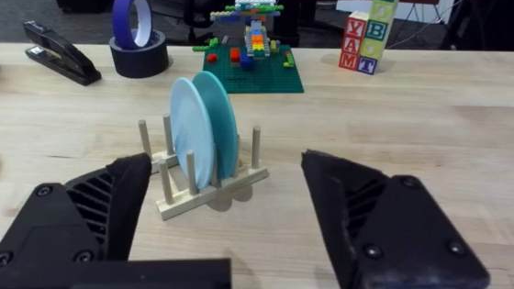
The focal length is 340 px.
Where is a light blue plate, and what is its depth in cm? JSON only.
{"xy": [188, 115], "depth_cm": 33.3}
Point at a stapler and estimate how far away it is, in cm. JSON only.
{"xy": [53, 51], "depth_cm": 56.6}
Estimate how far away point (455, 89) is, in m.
0.513
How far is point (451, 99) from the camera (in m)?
0.494
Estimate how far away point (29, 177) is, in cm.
38.9
